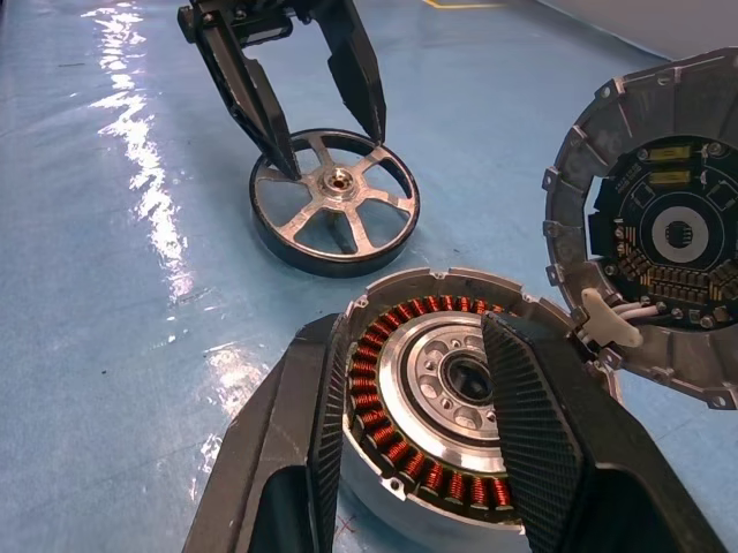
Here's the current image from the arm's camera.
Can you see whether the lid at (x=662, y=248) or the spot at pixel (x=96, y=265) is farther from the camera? the spot at pixel (x=96, y=265)
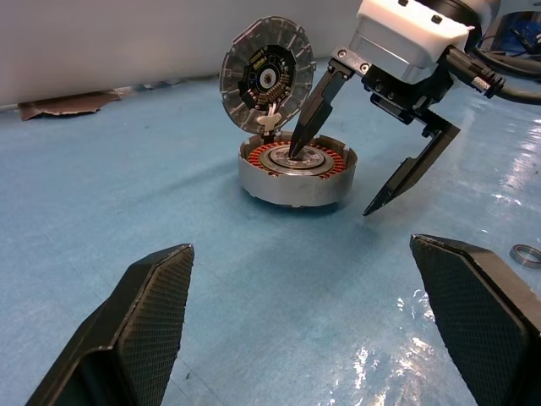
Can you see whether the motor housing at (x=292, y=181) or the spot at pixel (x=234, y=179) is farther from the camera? the spot at pixel (x=234, y=179)
